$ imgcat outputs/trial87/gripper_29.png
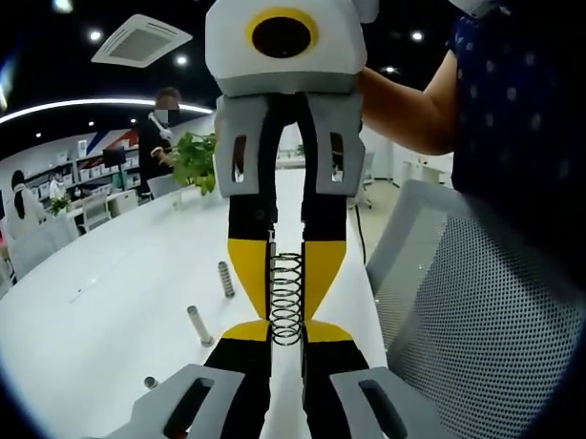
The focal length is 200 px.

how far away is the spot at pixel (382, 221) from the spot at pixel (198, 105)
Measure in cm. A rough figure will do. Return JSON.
{"result_cm": 485}
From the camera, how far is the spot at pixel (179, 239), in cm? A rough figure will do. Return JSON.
{"result_cm": 49}
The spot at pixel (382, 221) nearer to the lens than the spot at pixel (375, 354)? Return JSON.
{"result": false}
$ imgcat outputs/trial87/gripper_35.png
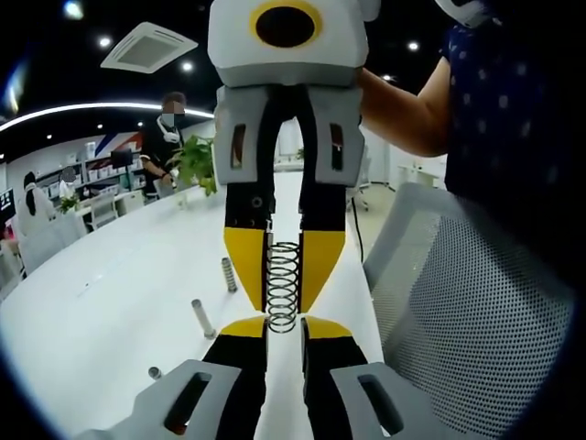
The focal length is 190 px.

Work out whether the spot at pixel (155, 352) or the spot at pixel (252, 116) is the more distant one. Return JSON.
{"result": "spot at pixel (155, 352)"}
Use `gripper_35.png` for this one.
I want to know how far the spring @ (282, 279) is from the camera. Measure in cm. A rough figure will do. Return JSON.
{"result_cm": 10}
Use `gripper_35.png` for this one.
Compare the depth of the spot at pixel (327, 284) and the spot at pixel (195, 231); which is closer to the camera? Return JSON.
{"result": "spot at pixel (327, 284)"}
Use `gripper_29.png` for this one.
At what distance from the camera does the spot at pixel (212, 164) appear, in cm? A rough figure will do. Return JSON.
{"result_cm": 72}
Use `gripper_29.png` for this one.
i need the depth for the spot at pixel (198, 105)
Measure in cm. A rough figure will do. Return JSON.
{"result_cm": 408}
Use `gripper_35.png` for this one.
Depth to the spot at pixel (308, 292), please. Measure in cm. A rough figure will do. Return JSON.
{"result_cm": 9}
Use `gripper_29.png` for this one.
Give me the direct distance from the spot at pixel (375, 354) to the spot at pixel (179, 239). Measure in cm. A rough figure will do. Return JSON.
{"result_cm": 52}
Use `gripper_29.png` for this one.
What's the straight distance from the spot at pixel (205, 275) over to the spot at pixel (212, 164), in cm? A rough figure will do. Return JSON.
{"result_cm": 52}
